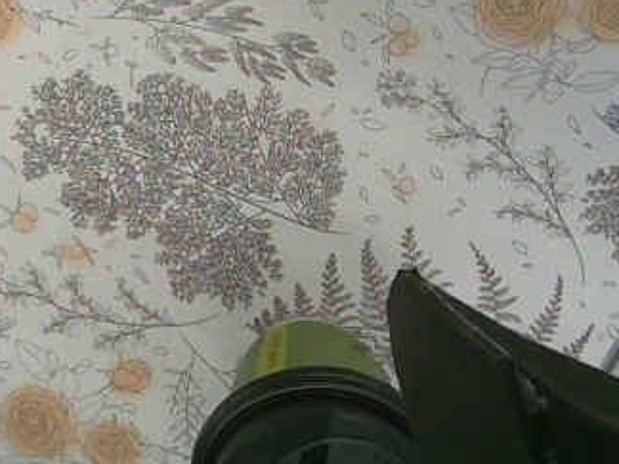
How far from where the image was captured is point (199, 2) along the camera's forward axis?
330 mm

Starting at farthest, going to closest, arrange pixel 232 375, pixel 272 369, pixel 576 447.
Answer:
1. pixel 232 375
2. pixel 272 369
3. pixel 576 447

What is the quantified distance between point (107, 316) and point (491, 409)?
281 millimetres

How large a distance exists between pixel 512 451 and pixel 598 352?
0.295 metres

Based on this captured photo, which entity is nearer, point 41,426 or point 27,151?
point 27,151

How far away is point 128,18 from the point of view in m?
0.330

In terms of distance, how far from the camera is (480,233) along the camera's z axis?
1.177 feet

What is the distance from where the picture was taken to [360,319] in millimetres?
365

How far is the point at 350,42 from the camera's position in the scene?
33.8 cm

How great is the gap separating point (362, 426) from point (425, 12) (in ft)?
0.605

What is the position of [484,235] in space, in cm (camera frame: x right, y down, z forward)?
(7.8, 0.1, 35.9)

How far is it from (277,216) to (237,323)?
0.183ft

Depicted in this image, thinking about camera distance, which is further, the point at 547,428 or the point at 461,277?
the point at 461,277

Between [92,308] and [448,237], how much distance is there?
0.172m

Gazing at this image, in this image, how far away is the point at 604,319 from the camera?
0.370 meters

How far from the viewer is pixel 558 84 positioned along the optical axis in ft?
1.135

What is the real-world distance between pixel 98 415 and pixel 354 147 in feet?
0.599

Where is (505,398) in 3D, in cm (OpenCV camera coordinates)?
(2.5, 2.1, 10.2)

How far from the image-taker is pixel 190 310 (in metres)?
0.360

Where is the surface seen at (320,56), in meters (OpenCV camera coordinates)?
(0.004, -0.079, 0.338)

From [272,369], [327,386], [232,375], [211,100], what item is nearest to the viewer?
[327,386]

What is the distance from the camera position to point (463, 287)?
14.33 inches
